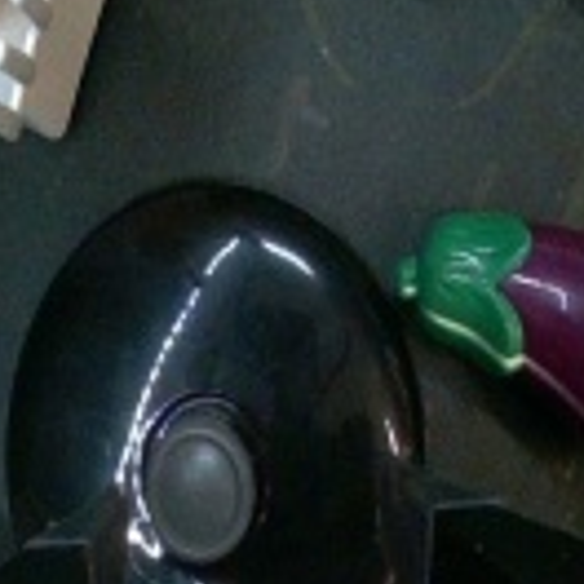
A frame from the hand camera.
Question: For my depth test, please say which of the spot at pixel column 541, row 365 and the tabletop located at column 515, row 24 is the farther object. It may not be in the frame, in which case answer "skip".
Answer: The tabletop located at column 515, row 24.

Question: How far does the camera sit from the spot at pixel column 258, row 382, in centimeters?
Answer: 17.1 cm.

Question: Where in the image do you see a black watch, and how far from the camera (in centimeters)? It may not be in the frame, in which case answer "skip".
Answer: skip

